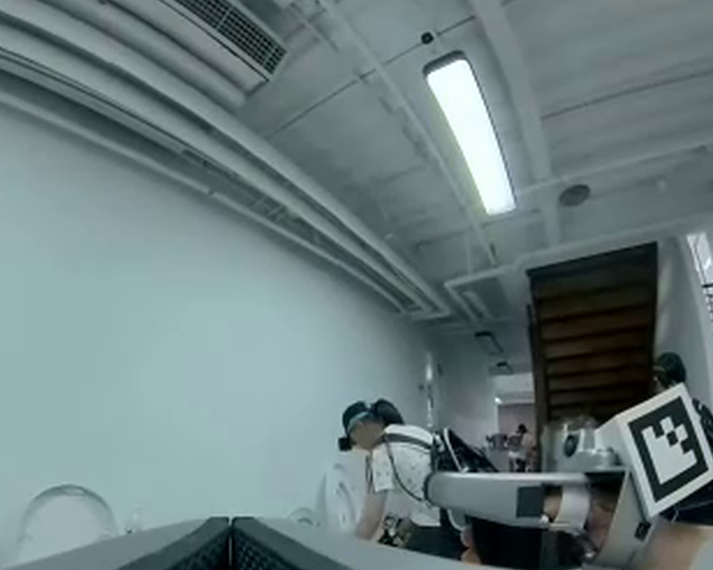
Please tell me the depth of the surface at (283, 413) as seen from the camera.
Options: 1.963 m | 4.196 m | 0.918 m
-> 1.963 m
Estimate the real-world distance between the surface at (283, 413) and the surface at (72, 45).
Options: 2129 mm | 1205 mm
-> 2129 mm
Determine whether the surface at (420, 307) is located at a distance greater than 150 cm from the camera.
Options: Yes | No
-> Yes
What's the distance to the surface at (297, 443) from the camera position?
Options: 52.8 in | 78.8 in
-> 78.8 in
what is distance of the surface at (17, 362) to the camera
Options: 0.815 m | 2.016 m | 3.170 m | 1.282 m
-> 0.815 m
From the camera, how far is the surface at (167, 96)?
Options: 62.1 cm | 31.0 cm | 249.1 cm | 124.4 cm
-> 124.4 cm
